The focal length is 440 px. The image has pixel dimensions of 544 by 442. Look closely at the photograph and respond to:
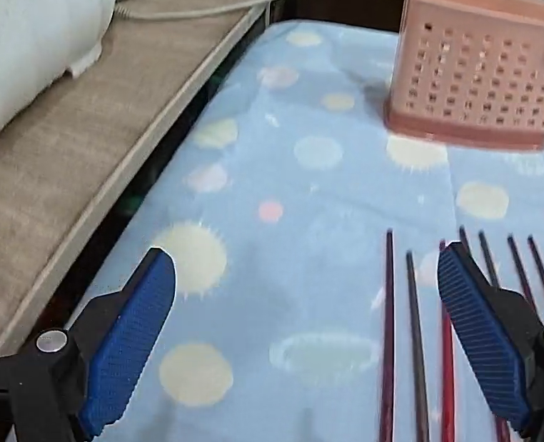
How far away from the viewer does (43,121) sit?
336mm

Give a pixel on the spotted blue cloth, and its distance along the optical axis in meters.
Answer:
[302, 183], 0.386 meters

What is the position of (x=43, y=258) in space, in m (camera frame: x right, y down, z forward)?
(-0.145, 0.030, 0.254)

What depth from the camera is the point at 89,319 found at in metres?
0.086

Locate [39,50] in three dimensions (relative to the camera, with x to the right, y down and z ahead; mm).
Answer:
(-184, -122, 288)

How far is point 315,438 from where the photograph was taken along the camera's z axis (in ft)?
0.827

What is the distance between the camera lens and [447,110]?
40.1cm

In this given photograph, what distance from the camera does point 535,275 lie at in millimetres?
316

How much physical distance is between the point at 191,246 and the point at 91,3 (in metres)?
0.221

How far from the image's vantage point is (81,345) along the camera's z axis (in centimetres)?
7.9

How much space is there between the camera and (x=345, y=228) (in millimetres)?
355

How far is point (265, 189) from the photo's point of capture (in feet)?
1.245

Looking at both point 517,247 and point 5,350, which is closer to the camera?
point 5,350

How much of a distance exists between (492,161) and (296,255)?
227mm

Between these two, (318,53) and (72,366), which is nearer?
(72,366)

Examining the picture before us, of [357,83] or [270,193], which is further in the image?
[357,83]

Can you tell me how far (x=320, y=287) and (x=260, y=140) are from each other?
0.167 m

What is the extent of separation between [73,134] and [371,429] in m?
0.307
